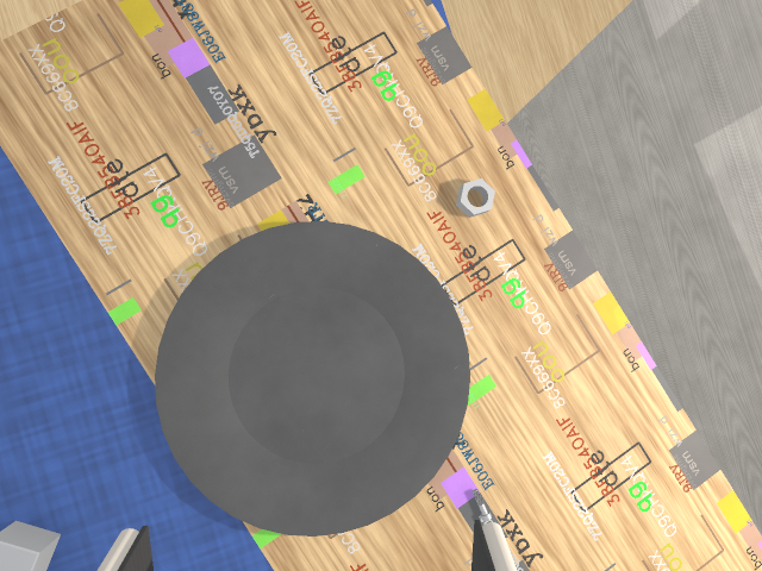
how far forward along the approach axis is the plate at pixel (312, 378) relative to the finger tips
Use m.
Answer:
0.280 m
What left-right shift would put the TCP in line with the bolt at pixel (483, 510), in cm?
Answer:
right: 10.3 cm
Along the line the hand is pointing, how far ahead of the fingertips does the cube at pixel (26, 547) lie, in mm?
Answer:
208 mm
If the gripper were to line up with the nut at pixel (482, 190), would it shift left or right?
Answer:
right
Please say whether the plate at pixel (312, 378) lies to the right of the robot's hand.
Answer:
no
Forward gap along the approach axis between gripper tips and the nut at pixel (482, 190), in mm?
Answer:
333 mm
